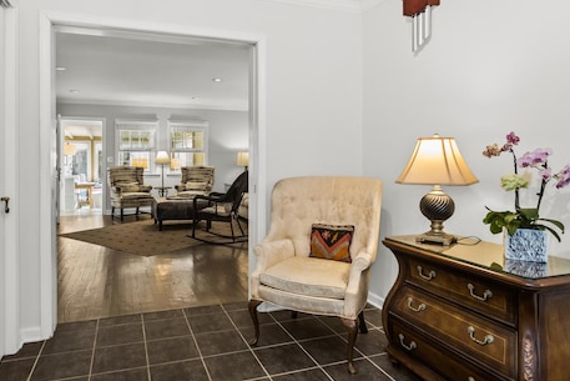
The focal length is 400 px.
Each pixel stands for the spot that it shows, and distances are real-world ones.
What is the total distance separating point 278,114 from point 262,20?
75 centimetres

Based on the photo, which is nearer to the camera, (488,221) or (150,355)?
(488,221)

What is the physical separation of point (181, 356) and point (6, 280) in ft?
3.79

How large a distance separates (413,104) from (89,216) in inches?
295

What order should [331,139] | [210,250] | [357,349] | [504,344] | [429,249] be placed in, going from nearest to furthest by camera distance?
[504,344] < [429,249] < [357,349] < [331,139] < [210,250]

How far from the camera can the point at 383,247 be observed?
3.31 m

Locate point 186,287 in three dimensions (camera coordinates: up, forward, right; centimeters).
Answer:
(-90, 374, -93)

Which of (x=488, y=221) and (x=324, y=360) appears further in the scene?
(x=324, y=360)

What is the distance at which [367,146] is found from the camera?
11.3ft

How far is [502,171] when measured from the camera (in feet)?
7.59

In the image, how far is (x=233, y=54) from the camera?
502 cm

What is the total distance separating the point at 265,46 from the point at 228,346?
7.18 feet

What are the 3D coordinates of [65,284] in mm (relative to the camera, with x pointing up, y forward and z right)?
(-898, 3753, -2120)

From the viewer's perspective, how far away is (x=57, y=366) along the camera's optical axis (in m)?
2.26

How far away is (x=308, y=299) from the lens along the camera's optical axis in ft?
7.97

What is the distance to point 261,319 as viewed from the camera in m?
3.10

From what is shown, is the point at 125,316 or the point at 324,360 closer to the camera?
the point at 324,360

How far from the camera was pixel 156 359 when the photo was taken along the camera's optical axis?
2.40 meters

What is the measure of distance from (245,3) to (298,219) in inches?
68.2

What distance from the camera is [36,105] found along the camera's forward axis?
2.45 metres

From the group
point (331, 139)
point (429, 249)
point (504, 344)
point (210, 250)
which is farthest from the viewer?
point (210, 250)

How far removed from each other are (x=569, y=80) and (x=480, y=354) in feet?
4.32

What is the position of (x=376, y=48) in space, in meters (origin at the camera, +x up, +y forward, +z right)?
(1.17, 3.27, 0.74)
